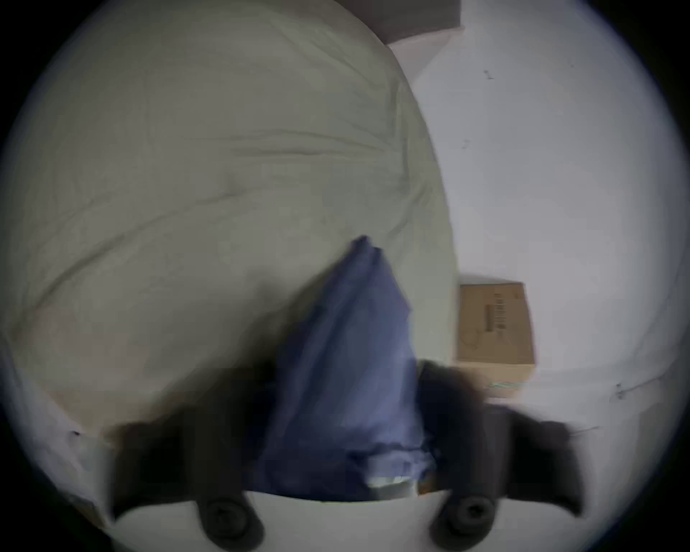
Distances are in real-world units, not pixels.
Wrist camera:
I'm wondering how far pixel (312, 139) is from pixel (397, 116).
30.6 centimetres
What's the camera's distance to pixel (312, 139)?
11.2 centimetres
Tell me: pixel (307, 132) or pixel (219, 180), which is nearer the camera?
pixel (219, 180)
